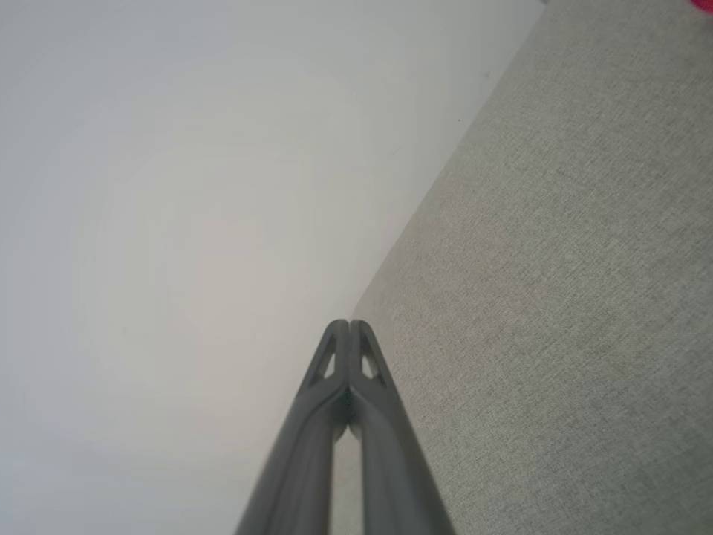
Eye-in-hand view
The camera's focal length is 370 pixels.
quick q: the spot at pixel (176, 203) under 0.4 m from the cam?
[A] No
[B] Yes
-> [A]
Next, the distance between the spot at pixel (176, 203) and the spot at pixel (552, 499).
[A] 0.98 m
[B] 0.28 m
[C] 0.52 m
-> [C]
Farther one, the spot at pixel (559, 496) or the spot at pixel (467, 232)?
[A] the spot at pixel (559, 496)
[B] the spot at pixel (467, 232)
-> [B]
What depth does the camera see the spot at pixel (547, 390) at?
[A] 0.38 m
[B] 0.08 m
[C] 0.04 m
[D] 0.18 m
-> [D]
What's the camera depth reading for the spot at pixel (552, 499)?
[A] 0.26 m
[B] 0.10 m
[C] 0.16 m
-> [C]
The spot at pixel (694, 423) is less than 0.21 m from camera, true?
[A] Yes
[B] No
-> [A]
Say the depth of the spot at pixel (492, 31).
[A] 0.70 m
[B] 0.33 m
[C] 0.48 m
-> [C]
